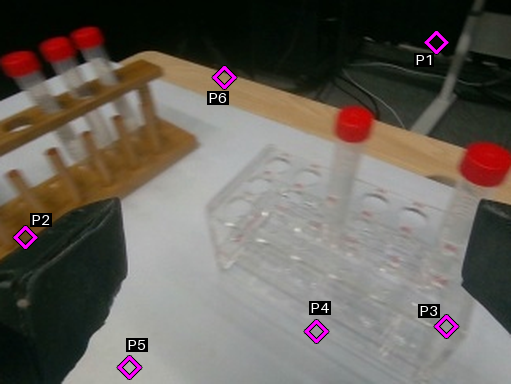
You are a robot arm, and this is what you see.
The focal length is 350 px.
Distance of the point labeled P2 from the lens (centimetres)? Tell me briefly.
Estimated at 28.5cm.

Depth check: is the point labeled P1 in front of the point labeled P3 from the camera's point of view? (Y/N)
N

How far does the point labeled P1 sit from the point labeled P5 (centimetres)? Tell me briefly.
~217.7cm

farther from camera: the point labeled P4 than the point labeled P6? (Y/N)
N

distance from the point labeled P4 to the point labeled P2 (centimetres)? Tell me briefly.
24.2cm or so.

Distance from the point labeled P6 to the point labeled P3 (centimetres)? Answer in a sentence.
I get 48.0cm.

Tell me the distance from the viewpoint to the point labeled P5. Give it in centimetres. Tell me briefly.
Depth: 22.4cm.

